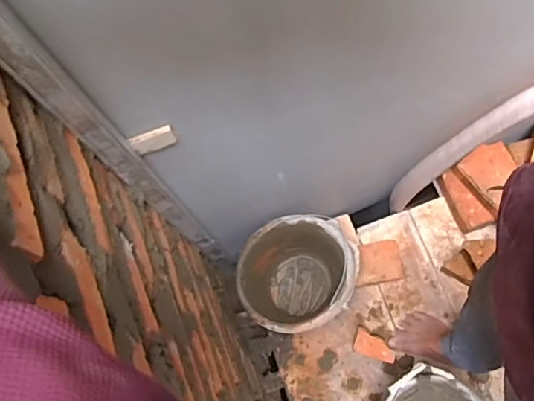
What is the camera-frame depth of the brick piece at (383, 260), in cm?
127.3
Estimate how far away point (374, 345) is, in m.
1.181
